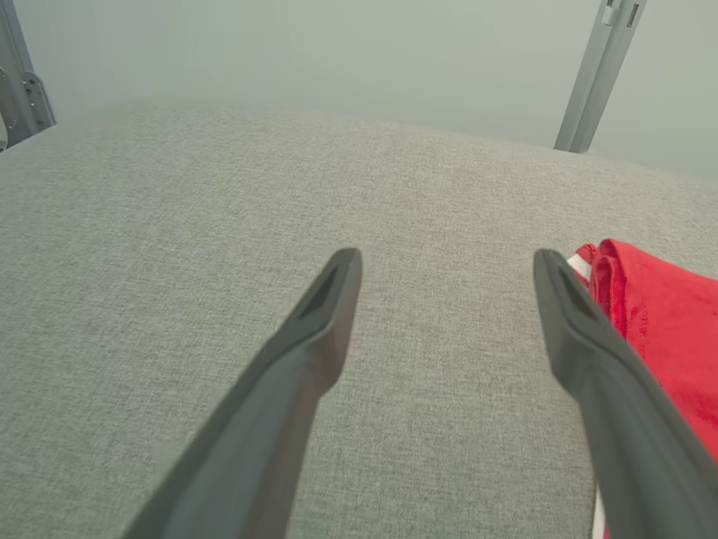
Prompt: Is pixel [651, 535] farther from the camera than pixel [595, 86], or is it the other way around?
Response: pixel [595, 86]

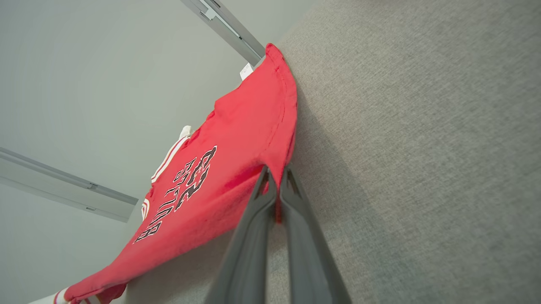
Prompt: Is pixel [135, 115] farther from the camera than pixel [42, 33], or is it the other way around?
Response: pixel [135, 115]

